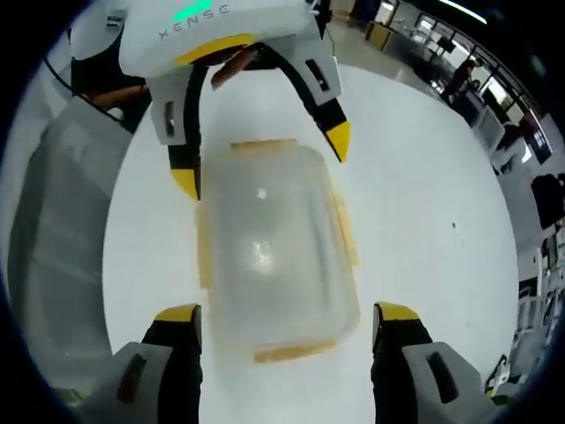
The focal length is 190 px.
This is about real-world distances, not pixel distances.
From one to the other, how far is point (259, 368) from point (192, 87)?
0.262 m

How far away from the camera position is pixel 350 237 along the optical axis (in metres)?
0.216

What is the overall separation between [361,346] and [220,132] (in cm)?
35.0

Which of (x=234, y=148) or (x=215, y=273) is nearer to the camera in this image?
(x=215, y=273)

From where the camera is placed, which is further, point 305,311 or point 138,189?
point 138,189

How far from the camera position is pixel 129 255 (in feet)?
0.579

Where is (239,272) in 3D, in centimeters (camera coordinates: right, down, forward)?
(-4.9, 5.9, 18.9)

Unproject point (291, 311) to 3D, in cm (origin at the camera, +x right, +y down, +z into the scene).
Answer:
(0.7, 10.0, 18.1)

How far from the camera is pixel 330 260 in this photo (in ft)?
0.670

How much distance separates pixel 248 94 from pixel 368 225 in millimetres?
303

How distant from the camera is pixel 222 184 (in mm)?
221

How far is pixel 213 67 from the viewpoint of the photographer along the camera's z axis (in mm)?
330

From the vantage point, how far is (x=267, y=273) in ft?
0.631

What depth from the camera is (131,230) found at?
18.7cm

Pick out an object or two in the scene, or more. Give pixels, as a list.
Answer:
- chair (53, 221)
- person (463, 75)

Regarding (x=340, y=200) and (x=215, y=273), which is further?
(x=340, y=200)

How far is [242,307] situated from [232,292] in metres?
0.019

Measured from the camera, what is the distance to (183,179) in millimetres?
140
